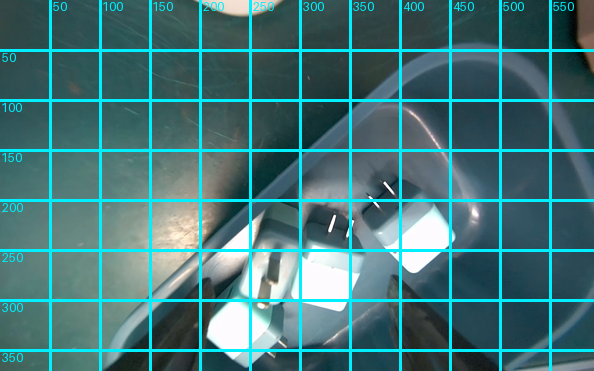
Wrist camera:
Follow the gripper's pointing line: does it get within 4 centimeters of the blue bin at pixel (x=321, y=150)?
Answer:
nope
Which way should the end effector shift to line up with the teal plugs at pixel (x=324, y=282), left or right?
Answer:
right
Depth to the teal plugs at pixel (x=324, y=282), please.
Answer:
14.5 centimeters
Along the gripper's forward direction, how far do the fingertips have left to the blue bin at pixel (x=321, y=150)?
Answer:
2.0 centimeters
